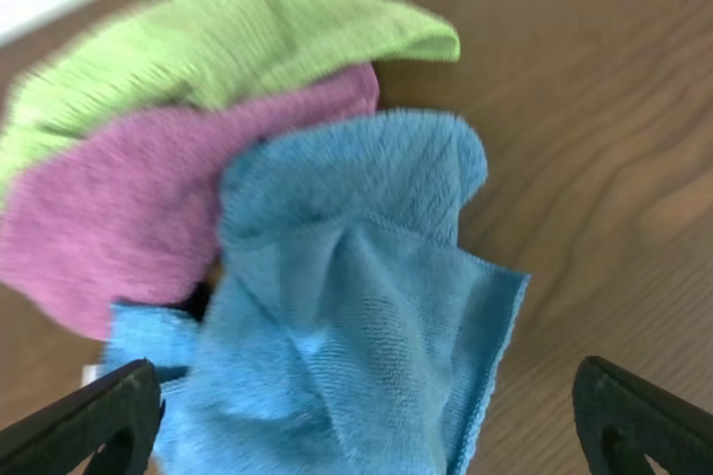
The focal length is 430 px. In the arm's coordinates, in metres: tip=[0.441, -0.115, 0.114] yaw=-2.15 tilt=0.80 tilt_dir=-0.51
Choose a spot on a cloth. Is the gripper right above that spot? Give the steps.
Cloth: pixel (102, 232)
Spot straight below the gripper: (375, 395)
Offset right in the image ≈ -0.115 m
Offset up in the image ≈ 0.065 m
Image right, in the arm's axes = (cos(yaw), sin(yaw)) = (cos(-2.15), sin(-2.15)) = (-0.547, -0.837)
Image up, in the arm's axes = (-sin(yaw), cos(yaw)) = (0.837, -0.547)
Move = offset right × image right + offset up × image up = -0.115 × (-0.547, -0.837) + 0.065 × (0.837, -0.547) = (0.117, 0.061) m
Goal = tip + move = (0.441, -0.115) + (0.117, 0.061) = (0.558, -0.054) m
Length of the move = √(0.117² + 0.061²) = 0.132 m
Lined up (within 0.02 m)? 0.132 ≥ 0.02, so no
